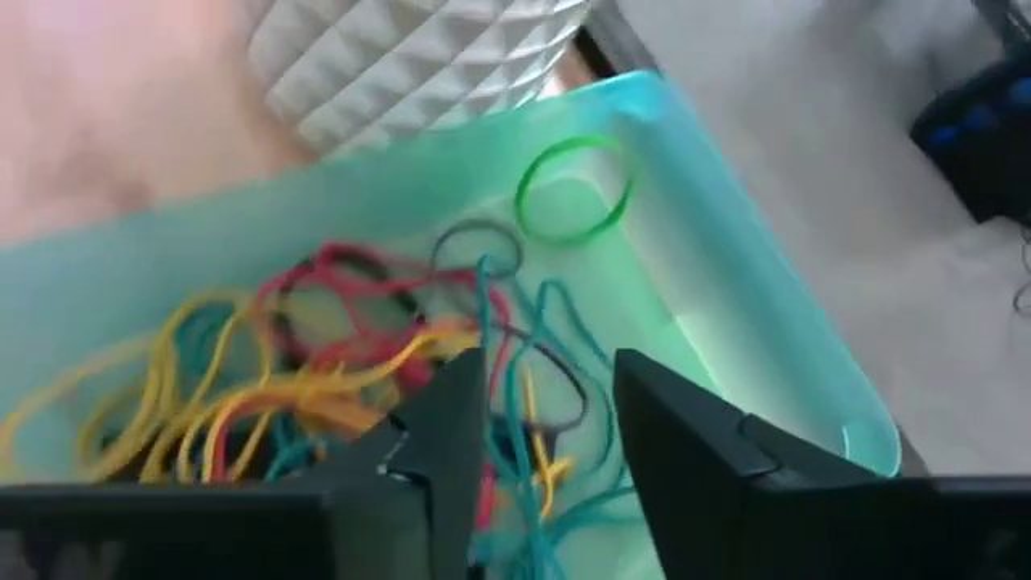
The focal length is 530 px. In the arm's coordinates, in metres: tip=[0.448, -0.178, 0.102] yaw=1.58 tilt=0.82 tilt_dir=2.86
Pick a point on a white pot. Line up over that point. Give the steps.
White pot: at (377, 70)
Where the gripper would land: (456, 442)
Error right in the picture ≈ -0.047 m
Error up in the picture ≈ 0.100 m
Picture right, in the arm's axes = (cos(yaw), sin(yaw)) = (cos(1.58), sin(1.58)) = (-0.009, 1.000)
Picture up, in the arm's axes = (-sin(yaw), cos(yaw)) = (-1.000, -0.009)
Move = error right * picture right + error up * picture up = -0.047 * (-0.009, 1.000) + 0.100 * (-1.000, -0.009) = (-0.100, -0.048) m
New position = tip + move = (0.448, -0.178) + (-0.100, -0.048) = (0.348, -0.226) m
Length of the move = sqrt((-0.100)^2 + (-0.048)^2) = 0.111 m
Lined up before the move (within 0.02 m)? 0.111 >= 0.02, so no
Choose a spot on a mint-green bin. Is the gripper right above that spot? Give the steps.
Mint-green bin: at (688, 290)
Where the gripper would land: (456, 442)
Error right in the picture ≈ 0.118 m
Error up in the picture ≈ 0.081 m
Picture right, in the arm's axes = (cos(yaw), sin(yaw)) = (cos(1.58), sin(1.58)) = (-0.009, 1.000)
Picture up, in the arm's axes = (-sin(yaw), cos(yaw)) = (-1.000, -0.009)
Move = error right * picture right + error up * picture up = 0.118 * (-0.009, 1.000) + 0.081 * (-1.000, -0.009) = (-0.082, 0.117) m
New position = tip + move = (0.448, -0.178) + (-0.082, 0.117) = (0.366, -0.061) m
Length of the move = sqrt((-0.082)^2 + 0.117^2) = 0.143 m
Lined up (within 0.02 m)? 0.143 >= 0.02, so no
